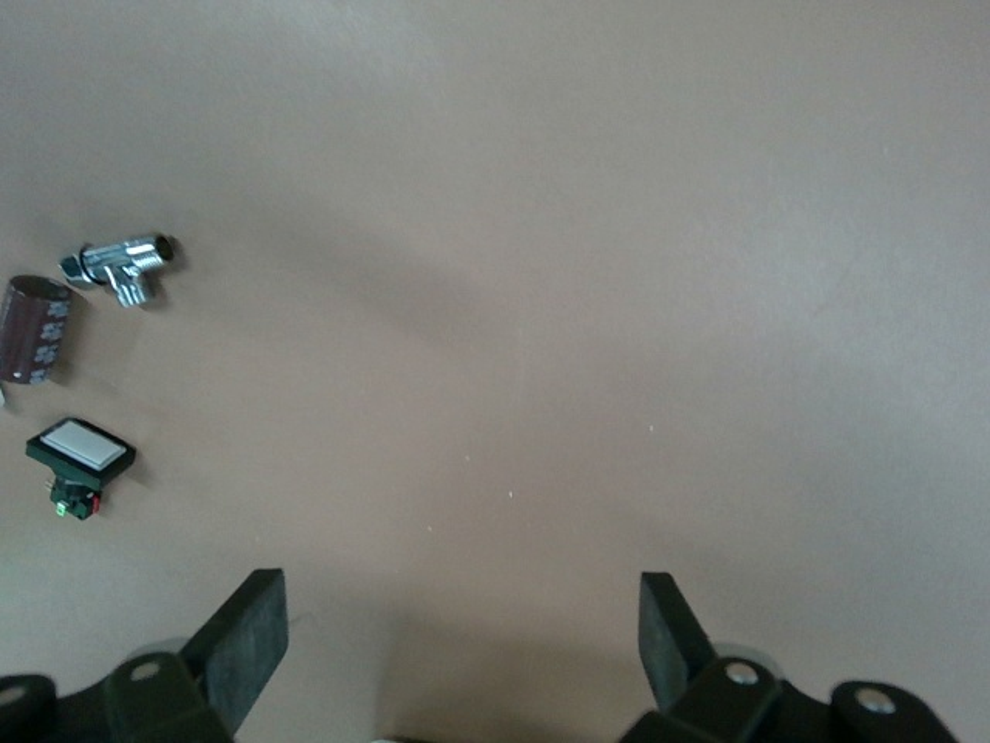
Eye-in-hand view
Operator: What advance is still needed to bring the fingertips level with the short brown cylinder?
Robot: ~18.6 cm
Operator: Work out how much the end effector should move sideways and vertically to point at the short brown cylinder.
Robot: left: 25.7 cm, then up: 9.0 cm
